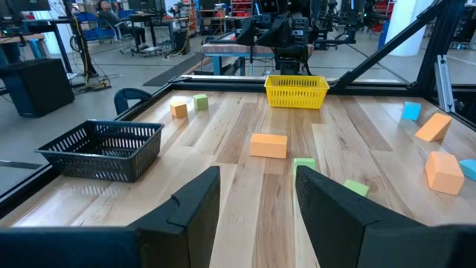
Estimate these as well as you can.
1. How far are the gripper fingertips from the orange block at pixel column 445, row 175? Answer in cm. Round it. Tell me briefly.
Measured from the fingertips, the orange block at pixel column 445, row 175 is 34 centimeters away.
